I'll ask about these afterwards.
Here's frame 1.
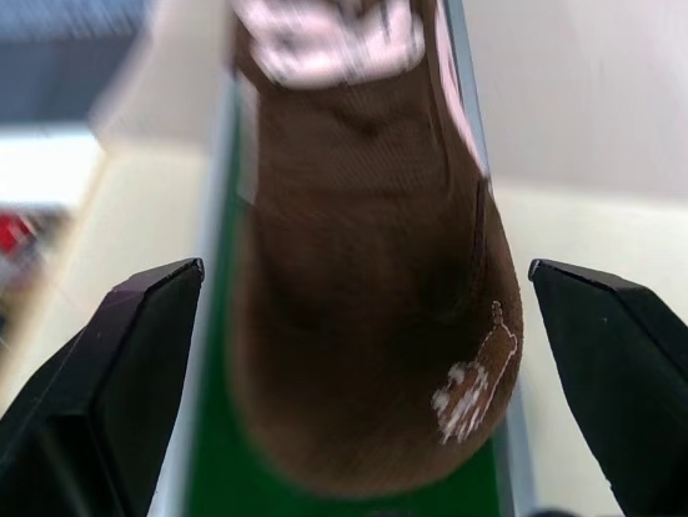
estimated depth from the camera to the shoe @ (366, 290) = 0.125 m
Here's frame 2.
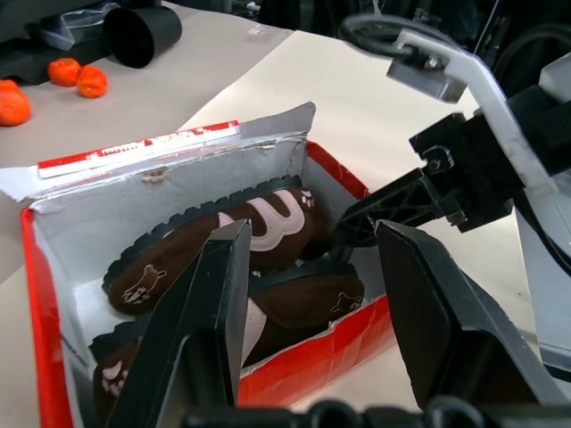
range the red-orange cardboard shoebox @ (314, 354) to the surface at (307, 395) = 0.062 m
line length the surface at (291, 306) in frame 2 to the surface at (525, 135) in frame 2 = 0.136 m
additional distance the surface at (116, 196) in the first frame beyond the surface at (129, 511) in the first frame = 0.155 m
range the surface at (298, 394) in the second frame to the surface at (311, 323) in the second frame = 0.036 m
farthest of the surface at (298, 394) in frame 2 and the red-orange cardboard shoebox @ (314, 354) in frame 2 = the surface at (298, 394) in frame 2
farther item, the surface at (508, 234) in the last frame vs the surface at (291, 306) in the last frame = the surface at (508, 234) in the last frame
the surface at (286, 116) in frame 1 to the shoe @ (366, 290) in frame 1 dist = 0.062 m
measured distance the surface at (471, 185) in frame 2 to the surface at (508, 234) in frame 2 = 0.181 m
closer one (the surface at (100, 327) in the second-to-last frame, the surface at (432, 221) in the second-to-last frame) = the surface at (100, 327) in the second-to-last frame
